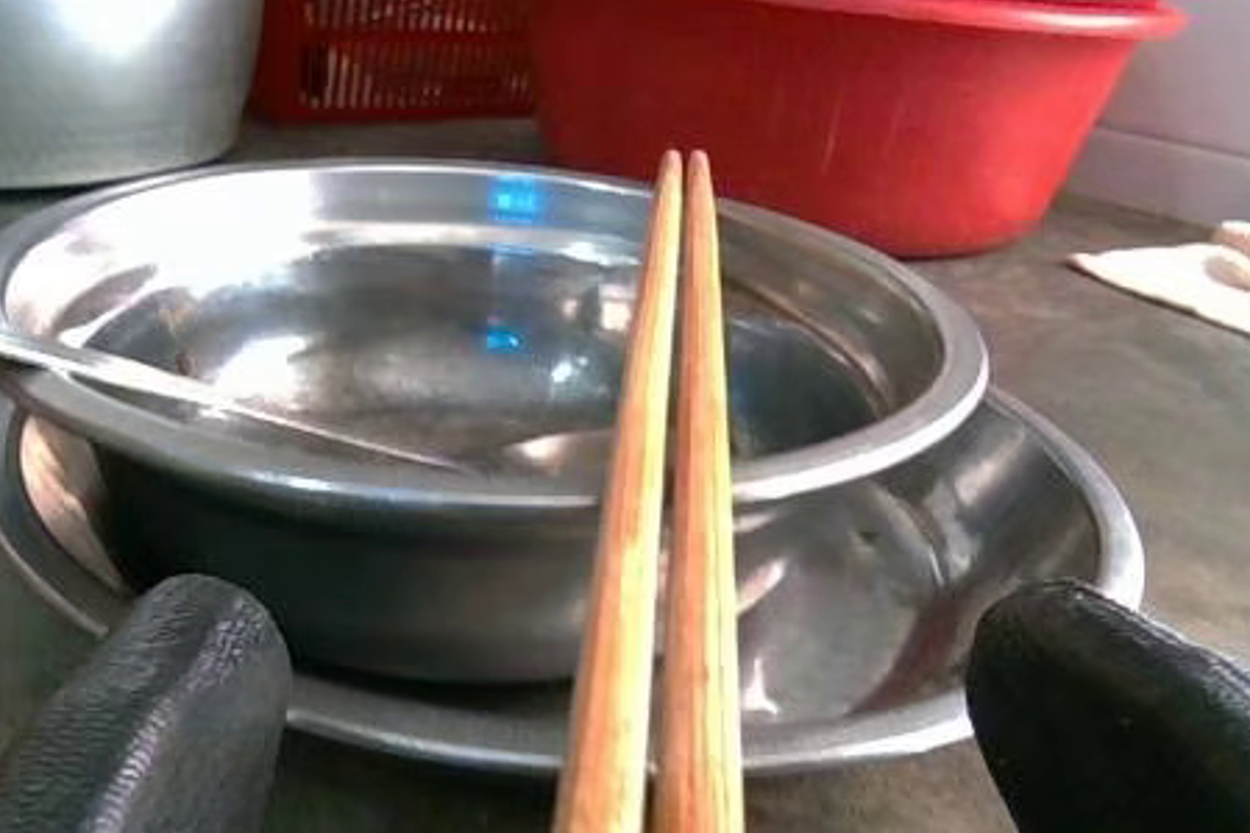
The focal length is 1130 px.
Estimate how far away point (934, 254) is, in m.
0.430
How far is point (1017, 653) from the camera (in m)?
0.090
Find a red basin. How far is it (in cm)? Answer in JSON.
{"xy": [867, 90], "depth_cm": 36.9}
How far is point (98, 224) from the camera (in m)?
0.197
